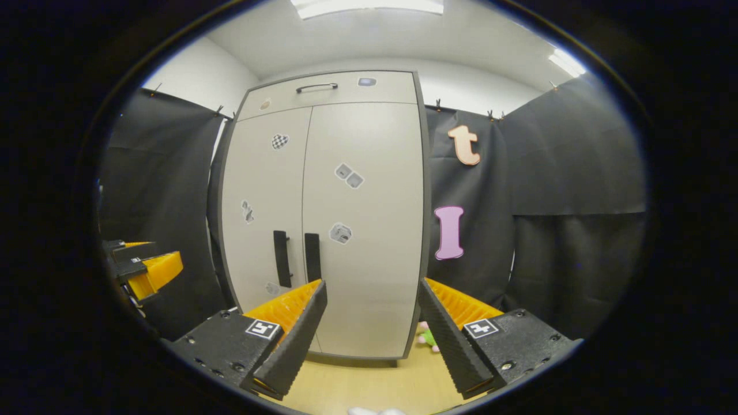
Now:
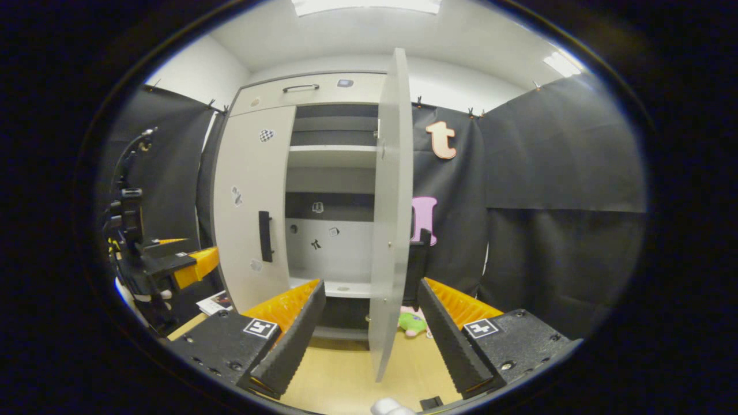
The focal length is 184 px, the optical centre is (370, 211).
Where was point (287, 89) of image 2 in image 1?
[302, 89]
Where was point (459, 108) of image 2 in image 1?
[479, 111]
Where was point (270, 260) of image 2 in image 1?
[288, 284]
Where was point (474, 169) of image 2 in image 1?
[499, 175]
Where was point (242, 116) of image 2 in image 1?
[251, 120]
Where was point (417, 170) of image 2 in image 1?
[441, 177]
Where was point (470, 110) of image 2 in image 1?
[490, 113]
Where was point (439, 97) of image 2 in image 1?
[457, 99]
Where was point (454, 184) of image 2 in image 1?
[479, 192]
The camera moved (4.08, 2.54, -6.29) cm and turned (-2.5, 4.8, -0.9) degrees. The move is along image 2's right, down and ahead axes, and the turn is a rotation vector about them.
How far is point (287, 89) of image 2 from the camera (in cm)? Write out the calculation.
Same point in image 1: (302, 89)
Lens distortion: too large to triangulate
Estimated depth: about 41.3 cm
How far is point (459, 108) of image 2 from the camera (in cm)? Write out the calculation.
Same point in image 1: (479, 111)
Lens distortion: too large to triangulate
Estimated depth: about 105.1 cm
